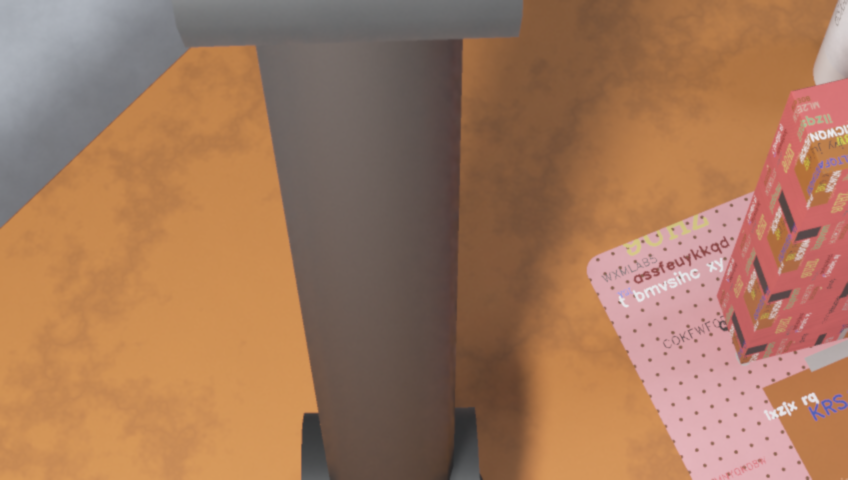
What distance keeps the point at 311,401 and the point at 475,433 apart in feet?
0.616

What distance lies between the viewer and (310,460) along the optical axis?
3.450 ft

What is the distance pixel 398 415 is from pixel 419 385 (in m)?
0.030

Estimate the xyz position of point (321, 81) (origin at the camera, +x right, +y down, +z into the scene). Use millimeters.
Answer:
(-34, -52, 596)

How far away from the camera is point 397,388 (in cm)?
84.5

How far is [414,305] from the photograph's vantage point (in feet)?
2.522

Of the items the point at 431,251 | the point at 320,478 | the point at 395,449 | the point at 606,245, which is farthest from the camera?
the point at 606,245

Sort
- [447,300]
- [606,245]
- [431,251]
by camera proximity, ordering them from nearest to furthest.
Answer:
[431,251] → [447,300] → [606,245]

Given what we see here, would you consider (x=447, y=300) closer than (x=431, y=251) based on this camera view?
No

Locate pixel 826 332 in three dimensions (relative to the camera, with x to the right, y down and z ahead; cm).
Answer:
(26.9, 6.2, 121.0)

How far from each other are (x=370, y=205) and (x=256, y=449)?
0.558 m

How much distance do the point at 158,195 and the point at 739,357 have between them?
0.420 metres

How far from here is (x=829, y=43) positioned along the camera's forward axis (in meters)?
1.267

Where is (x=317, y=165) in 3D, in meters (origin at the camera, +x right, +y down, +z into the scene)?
(-0.038, -0.027, 0.654)

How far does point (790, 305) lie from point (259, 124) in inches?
15.95

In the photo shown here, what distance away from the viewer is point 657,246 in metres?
1.262

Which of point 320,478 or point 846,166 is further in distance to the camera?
point 320,478

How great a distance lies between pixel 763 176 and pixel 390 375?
13.39 inches

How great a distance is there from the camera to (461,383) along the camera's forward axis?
4.009 ft

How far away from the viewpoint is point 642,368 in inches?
48.23

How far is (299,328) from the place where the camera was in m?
1.239

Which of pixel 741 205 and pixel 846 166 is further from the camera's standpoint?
pixel 741 205

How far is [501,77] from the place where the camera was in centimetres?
131.9
